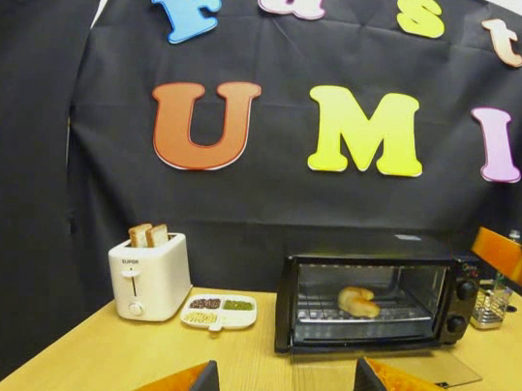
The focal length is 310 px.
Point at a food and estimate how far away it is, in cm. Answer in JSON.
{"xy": [355, 297], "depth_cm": 50.2}
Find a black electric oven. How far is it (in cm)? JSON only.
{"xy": [419, 278], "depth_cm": 54.5}
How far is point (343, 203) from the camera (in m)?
0.85
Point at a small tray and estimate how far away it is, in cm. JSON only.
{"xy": [213, 312], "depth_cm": 57.9}
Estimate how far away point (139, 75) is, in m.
0.71
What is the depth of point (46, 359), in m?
0.34
